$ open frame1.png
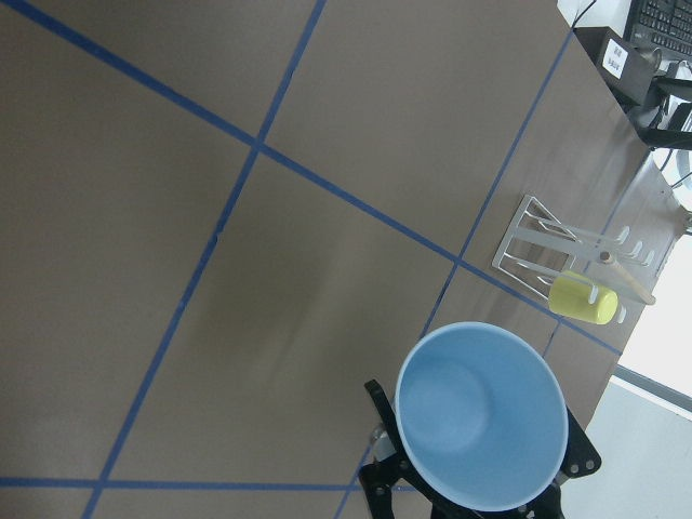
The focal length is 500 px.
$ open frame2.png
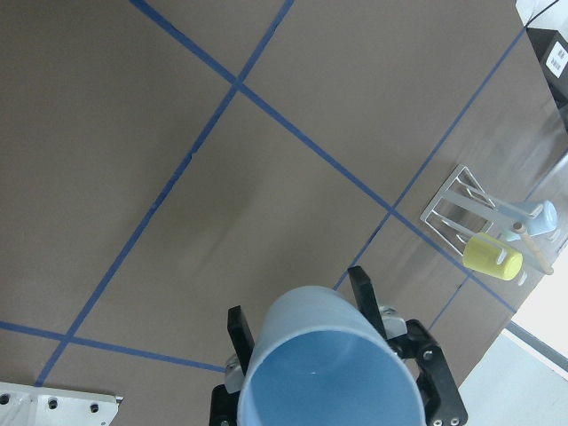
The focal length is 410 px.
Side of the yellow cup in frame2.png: right.
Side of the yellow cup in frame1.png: right.
